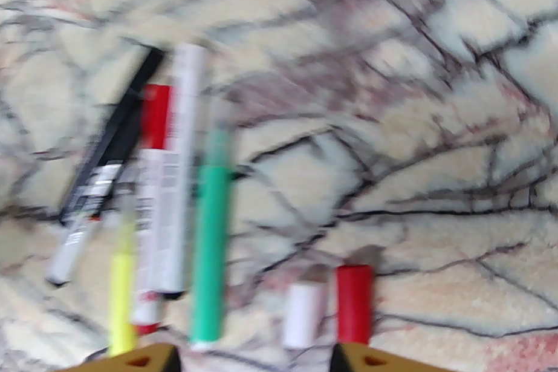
Prompt: If the arm must grab whichever item is horizontally nearer the left edge of the image, which does it take, the green pen at pixel (215,172) or the yellow highlighter at pixel (124,261)?
Response: the yellow highlighter

Prompt: Suppose the picture is rotated 180 degrees. Which side of the gripper would the yellow highlighter at pixel (124,261) then be on, left or right?
Response: right

Prompt: If the gripper moved right, as seen from its wrist camera, would that carry it toward the red cap at pixel (156,125)?
Response: no

